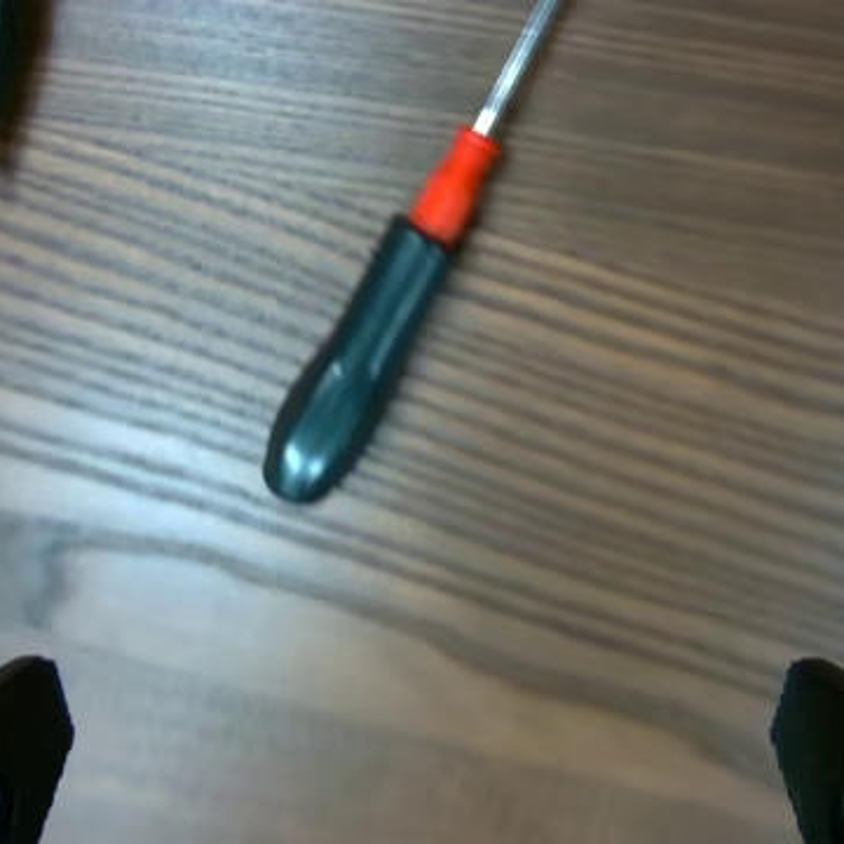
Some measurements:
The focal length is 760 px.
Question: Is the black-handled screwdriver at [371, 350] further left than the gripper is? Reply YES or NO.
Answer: YES.

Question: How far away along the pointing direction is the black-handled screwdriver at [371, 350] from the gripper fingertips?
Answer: The black-handled screwdriver at [371, 350]: 0.095 m.

